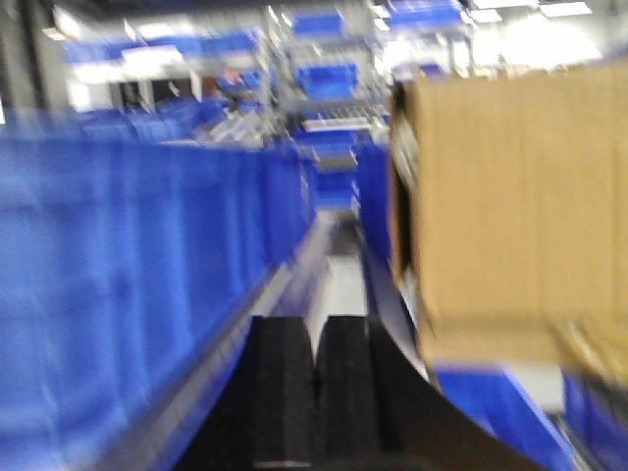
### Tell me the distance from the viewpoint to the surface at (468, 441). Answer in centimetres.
7.2 cm

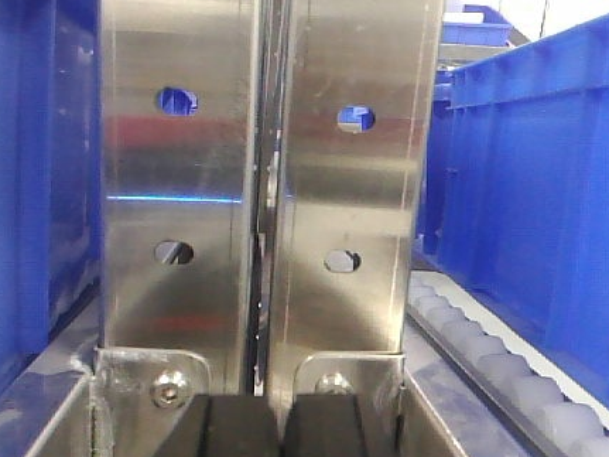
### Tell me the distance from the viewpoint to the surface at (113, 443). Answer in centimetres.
24.2 cm

